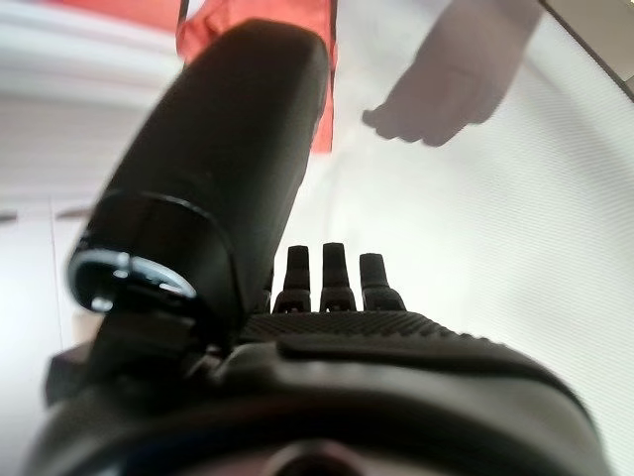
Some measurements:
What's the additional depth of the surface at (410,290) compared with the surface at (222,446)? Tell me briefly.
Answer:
10.5 inches.
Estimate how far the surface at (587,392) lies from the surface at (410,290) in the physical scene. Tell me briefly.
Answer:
Estimated: 5.8 inches.
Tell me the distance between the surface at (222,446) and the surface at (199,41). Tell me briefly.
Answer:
Looks like 21.6 inches.
